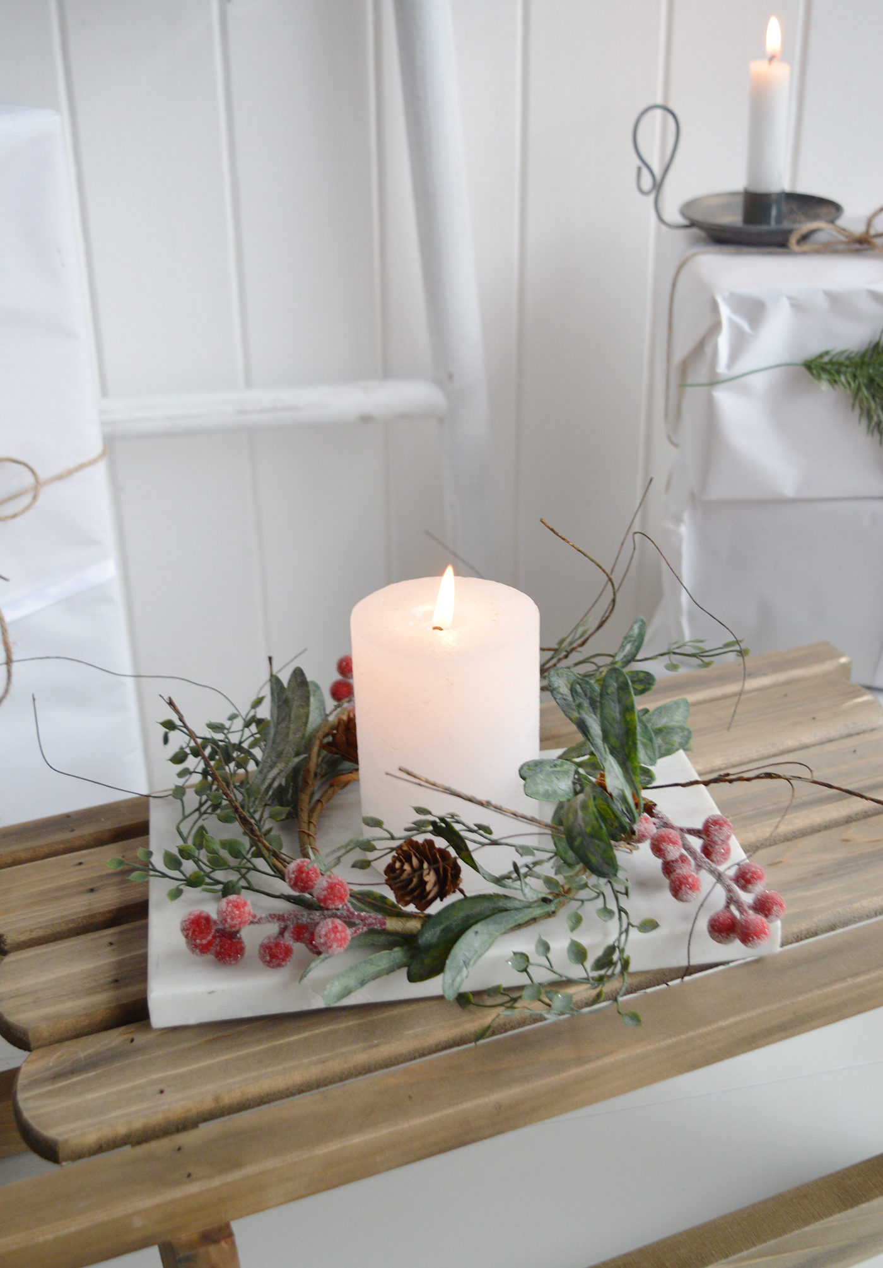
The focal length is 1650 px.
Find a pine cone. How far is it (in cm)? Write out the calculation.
Position in the image: (422, 873)
Edge pixels: (386, 879), (459, 866)
Size in pixels = sqrt((459 - 386)^2 + (879 - 866)^2) = 74 px
Physical size ≈ 2.9 cm
Distance = focal length * physical size / size in pixels = 1650 * 2.9 / 74 = 64.7 cm
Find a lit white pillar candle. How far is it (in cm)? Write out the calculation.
Position in the image: (446, 699)
Edge pixels: (436, 577), (492, 869)
Size in pixels = sqrt((492 - 436)^2 + (869 - 577)^2) = 297 px
Physical size ≈ 12.0 cm
Distance = focal length * physical size / size in pixels = 1650 * 12.0 / 297 = 66.7 cm
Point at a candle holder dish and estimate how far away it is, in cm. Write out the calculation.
Position in the image: (733, 206)
Edge pixels: (637, 170), (830, 223)
Size in pixels = sqrt((830 - 637)^2 + (223 - 170)^2) = 200 px
Physical size ≈ 12.3 cm
Distance = focal length * physical size / size in pixels = 1650 * 12.3 / 200 = 101.5 cm
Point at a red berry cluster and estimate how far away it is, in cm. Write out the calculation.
Position in the image: (287, 923)
Edge pixels: (184, 938), (381, 916)
Size in pixels = sqrt((381 - 184)^2 + (938 - 916)^2) = 198 px
Physical size ≈ 7.7 cm
Distance = focal length * physical size / size in pixels = 1650 * 7.7 / 198 = 64.2 cm
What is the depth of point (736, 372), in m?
0.936
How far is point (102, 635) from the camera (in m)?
0.915
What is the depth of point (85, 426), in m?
0.856
